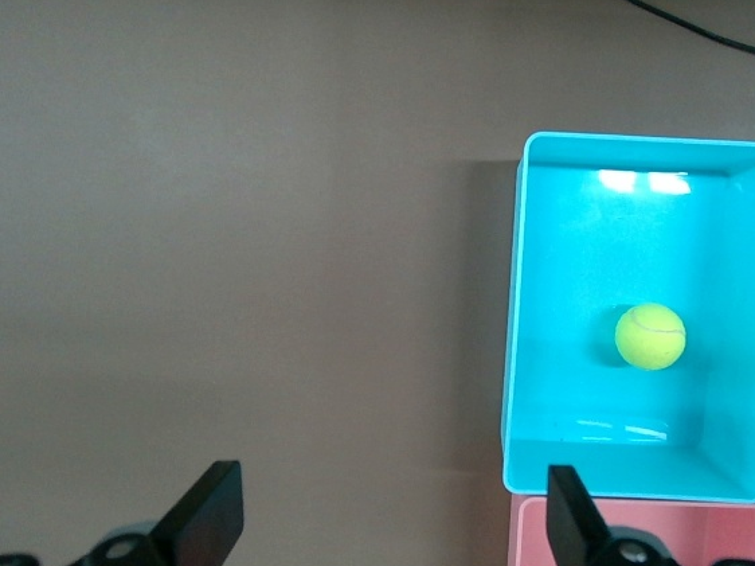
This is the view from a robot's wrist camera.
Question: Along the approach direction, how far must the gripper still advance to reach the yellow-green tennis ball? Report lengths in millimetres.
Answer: The approach-axis offset between the TCP and the yellow-green tennis ball is 328mm.

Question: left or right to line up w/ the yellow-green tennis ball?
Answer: To grasp the yellow-green tennis ball, the jaws have to slide right.

